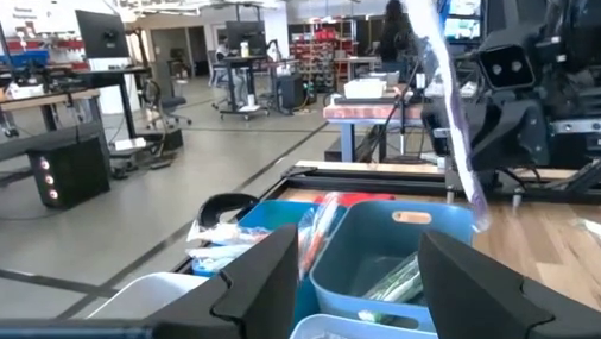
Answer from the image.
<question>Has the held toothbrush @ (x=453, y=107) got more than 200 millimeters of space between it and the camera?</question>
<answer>yes</answer>
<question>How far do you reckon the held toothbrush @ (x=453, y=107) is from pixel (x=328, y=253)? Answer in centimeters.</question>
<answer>Approximately 17.9 centimeters.</answer>
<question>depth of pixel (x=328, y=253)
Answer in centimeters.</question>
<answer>The camera is 37.5 centimeters from pixel (x=328, y=253).</answer>
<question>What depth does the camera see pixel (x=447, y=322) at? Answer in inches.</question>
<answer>The camera is 3.3 inches from pixel (x=447, y=322).</answer>
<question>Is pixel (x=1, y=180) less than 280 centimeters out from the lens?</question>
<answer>no</answer>
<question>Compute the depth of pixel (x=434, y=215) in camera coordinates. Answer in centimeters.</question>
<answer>45.4 centimeters, roughly.</answer>
